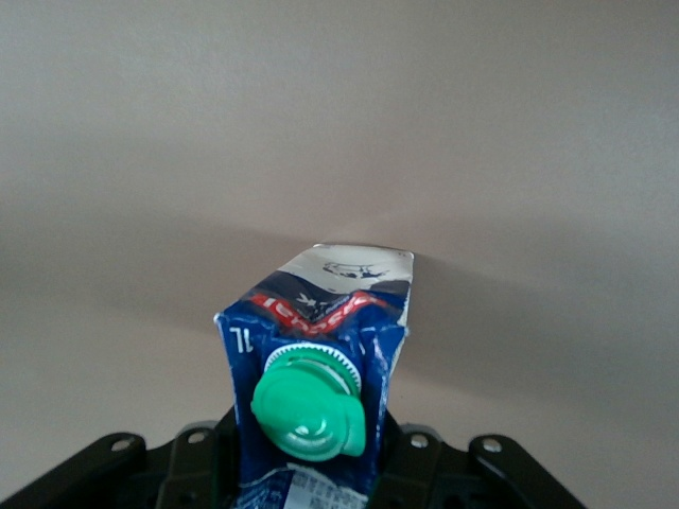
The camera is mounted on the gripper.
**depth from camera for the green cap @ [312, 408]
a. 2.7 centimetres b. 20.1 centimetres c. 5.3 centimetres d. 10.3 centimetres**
d.

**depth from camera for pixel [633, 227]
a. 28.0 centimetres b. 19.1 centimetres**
a.

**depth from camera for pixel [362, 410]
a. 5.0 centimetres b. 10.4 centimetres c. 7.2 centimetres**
b.

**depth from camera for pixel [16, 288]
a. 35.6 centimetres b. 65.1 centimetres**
a.

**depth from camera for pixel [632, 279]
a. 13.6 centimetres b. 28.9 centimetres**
b.

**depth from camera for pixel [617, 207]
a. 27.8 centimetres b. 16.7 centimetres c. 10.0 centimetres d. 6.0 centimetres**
a.

